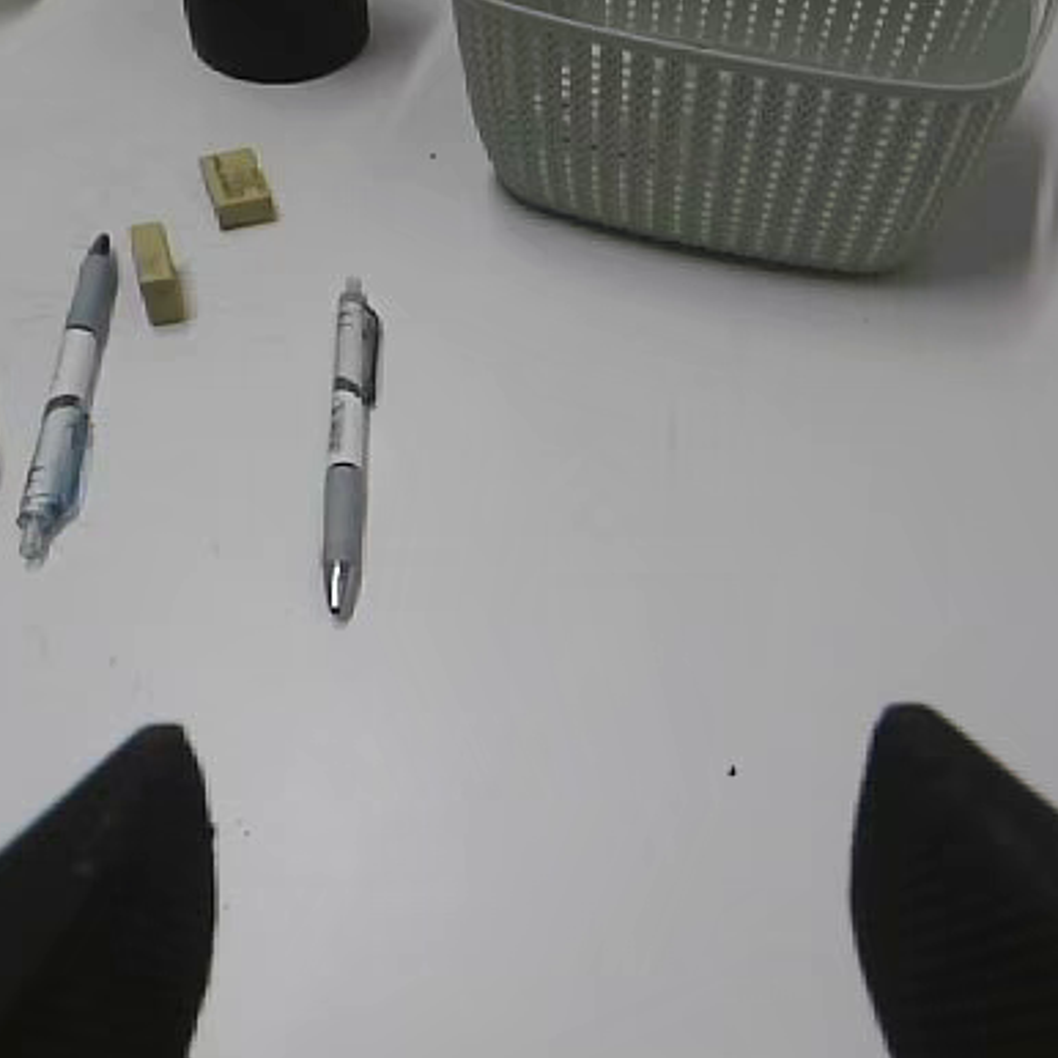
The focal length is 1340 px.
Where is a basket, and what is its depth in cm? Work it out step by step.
Pixel: (746, 89)
Edges: (470, 97), (1015, 97)
Apparent size = 1015 - 470 = 545 px
Actual size: about 18.8 cm
Distance = focal length * actual size / apparent size = 1340 * 18.8 / 545 = 46.2 cm
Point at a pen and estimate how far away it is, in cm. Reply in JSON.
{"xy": [58, 464], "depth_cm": 43.3}
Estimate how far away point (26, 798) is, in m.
0.364
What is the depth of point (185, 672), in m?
0.389
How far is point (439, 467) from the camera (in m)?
0.439
